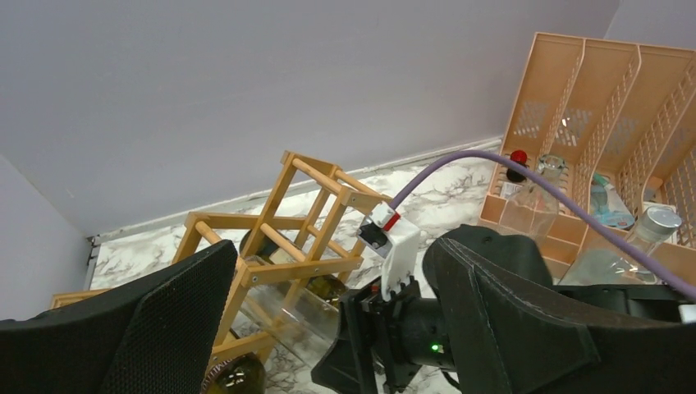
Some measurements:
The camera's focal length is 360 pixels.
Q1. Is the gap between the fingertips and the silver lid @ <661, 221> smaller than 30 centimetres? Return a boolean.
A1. False

